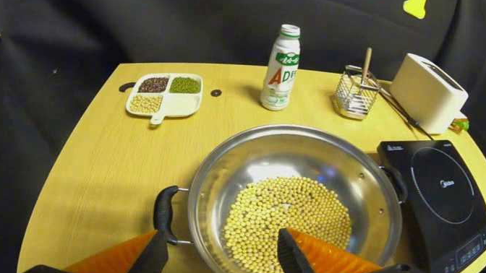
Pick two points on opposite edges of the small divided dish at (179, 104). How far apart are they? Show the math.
Actual size ≈ 16.4 cm
Edge pixels: (127, 98), (201, 98)
Apparent size = 201 - 127 = 74 px
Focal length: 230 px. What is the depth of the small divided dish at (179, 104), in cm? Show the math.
Distance = focal length * actual size / apparent size = 230 * 16.4 / 74 = 51.0 cm
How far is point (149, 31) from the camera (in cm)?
59.3
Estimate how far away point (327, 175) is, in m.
0.343
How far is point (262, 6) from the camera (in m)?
0.578
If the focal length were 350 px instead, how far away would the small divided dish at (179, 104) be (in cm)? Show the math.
Distance = focal length * actual size / apparent size = 350 * 16.4 / 74 = 77.6 cm
